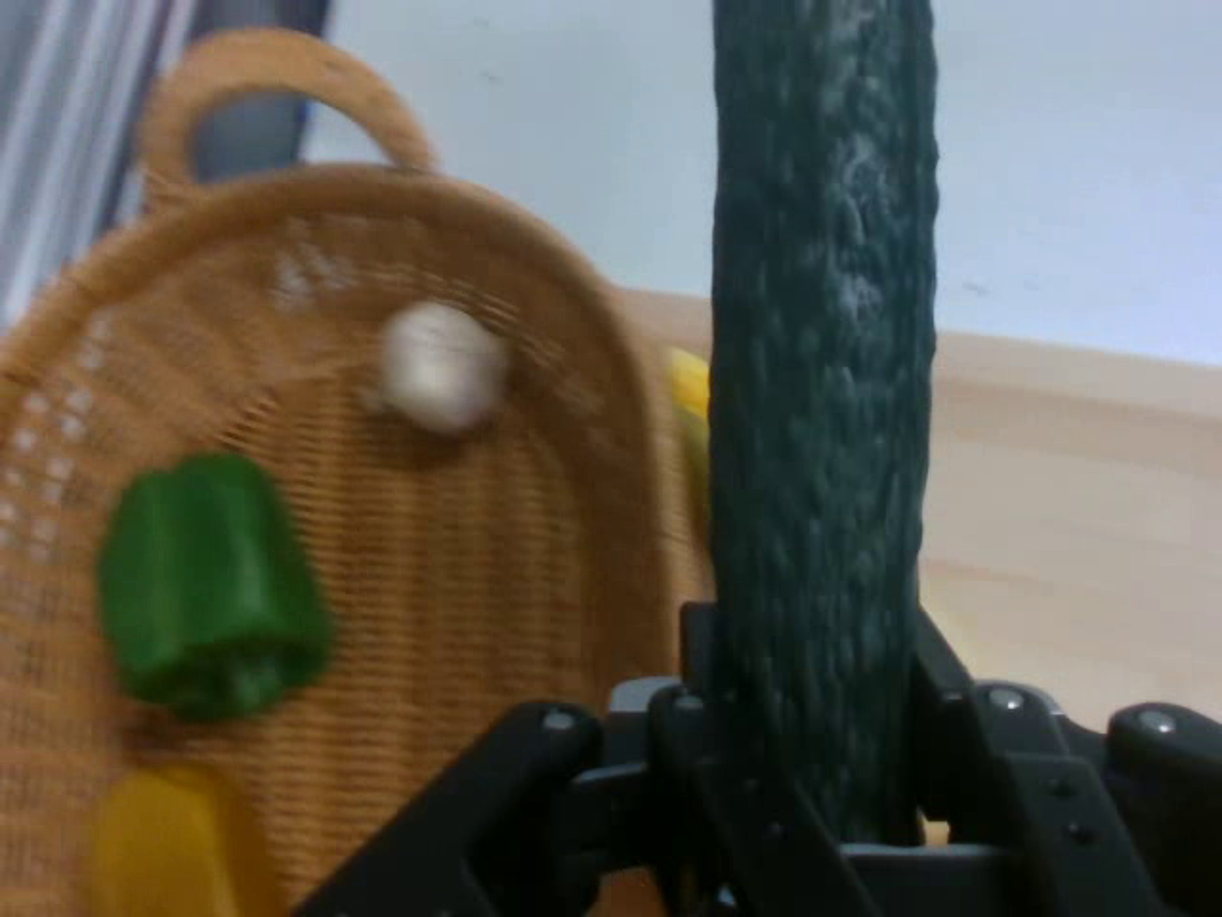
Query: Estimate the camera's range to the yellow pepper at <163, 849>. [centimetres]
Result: 35.0 cm.
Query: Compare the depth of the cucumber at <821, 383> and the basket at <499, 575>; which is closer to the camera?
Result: The cucumber.
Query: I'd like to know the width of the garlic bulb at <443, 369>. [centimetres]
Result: 4.8 cm.
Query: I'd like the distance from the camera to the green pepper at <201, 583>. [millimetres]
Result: 373 mm.
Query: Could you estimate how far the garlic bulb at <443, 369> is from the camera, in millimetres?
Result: 418 mm.
